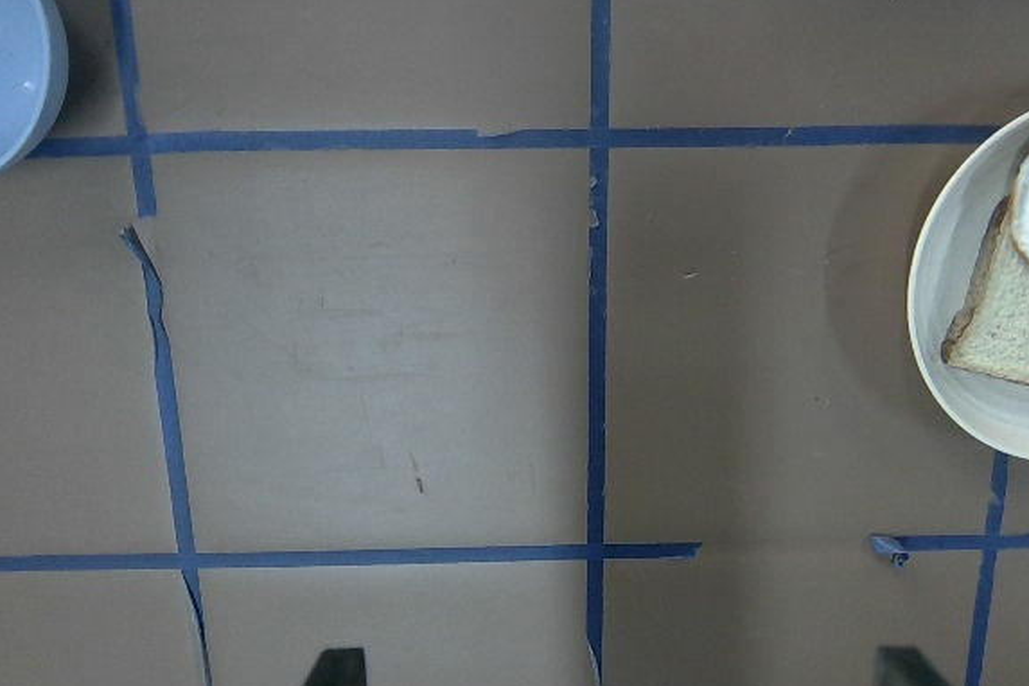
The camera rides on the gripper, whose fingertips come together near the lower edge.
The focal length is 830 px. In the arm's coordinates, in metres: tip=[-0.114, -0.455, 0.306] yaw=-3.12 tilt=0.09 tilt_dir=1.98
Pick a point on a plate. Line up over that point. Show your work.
Plate: pixel (977, 386)
Spot straight below the gripper: (554, 361)
Gap right in the image ≈ 0.238 m
Gap up in the image ≈ -0.020 m
Image right, in the arm's axes = (cos(yaw), sin(yaw)) = (cos(-3.12), sin(-3.12)) = (-1.000, -0.022)
Image up, in the arm's axes = (-sin(yaw), cos(yaw)) = (0.022, -1.000)
Move = gap right * image right + gap up * image up = 0.238 * (-1.000, -0.022) + (-0.020) * (0.022, -1.000) = (-0.238, 0.015) m
Goal = tip + move = (-0.114, -0.455) + (-0.238, 0.015) = (-0.352, -0.440) m
Distance to move = sqrt((-0.238)^2 + 0.015^2) = 0.238 m
Lined up to begin with (within 0.02 m)? 0.238 >= 0.02, so no
